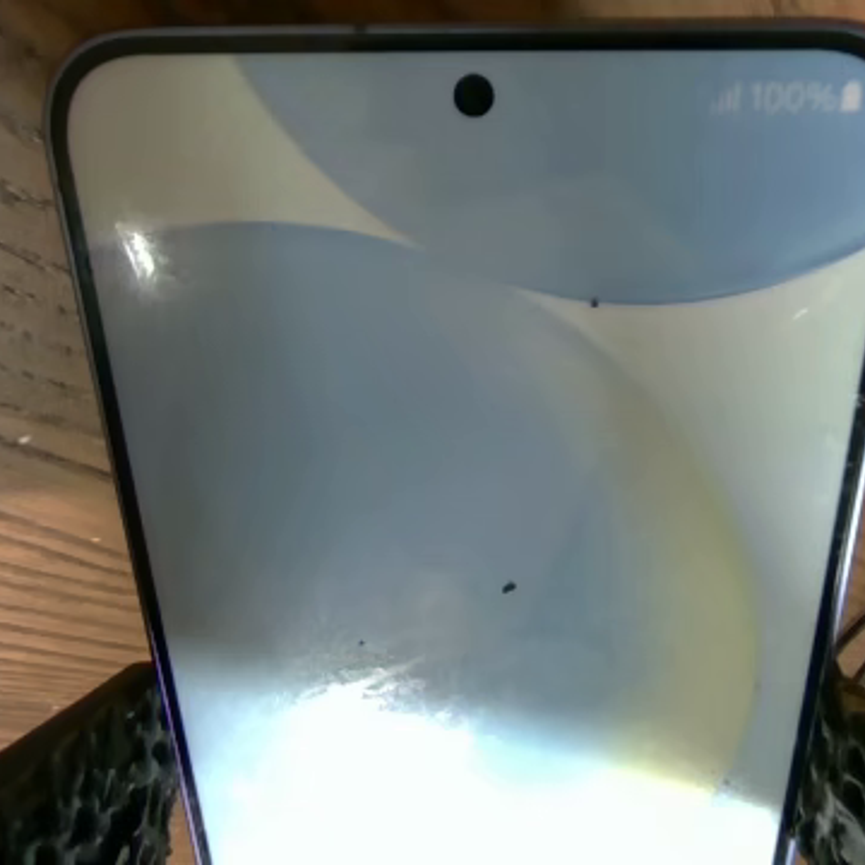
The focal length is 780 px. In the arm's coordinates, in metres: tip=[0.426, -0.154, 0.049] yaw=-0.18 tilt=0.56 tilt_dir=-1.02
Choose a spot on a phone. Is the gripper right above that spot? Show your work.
Phone: at (488, 263)
Where the gripper would land: (496, 709)
Offset right in the image ≈ 0.008 m
Offset up in the image ≈ 0.050 m
Image right, in the arm's axes = (cos(yaw), sin(yaw)) = (cos(-0.18), sin(-0.18)) = (0.984, -0.179)
Image up, in the arm's axes = (-sin(yaw), cos(yaw)) = (0.179, 0.984)
Move = offset right × image right + offset up × image up = 0.008 × (0.984, -0.179) + 0.050 × (0.179, 0.984) = (0.017, 0.048) m
Target = tip + move = (0.426, -0.154) + (0.017, 0.048) = (0.443, -0.106) m
Distance to move = √(0.017² + 0.048²) = 0.051 m
Lined up (within 0.02 m)? 0.051 ≥ 0.02, so no
